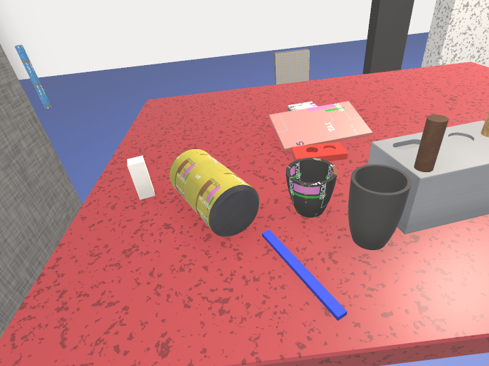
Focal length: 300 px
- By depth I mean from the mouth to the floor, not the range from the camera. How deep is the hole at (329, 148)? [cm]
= 0.4
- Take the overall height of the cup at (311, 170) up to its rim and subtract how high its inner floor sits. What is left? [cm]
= 4.8
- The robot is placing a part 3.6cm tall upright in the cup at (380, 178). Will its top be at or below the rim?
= Yes
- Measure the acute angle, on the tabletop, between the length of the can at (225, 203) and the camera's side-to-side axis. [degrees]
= 56
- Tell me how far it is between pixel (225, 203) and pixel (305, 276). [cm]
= 10.7
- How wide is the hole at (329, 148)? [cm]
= 2.0
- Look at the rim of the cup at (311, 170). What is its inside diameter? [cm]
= 4.9
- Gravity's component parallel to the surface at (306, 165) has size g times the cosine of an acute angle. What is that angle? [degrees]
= 3
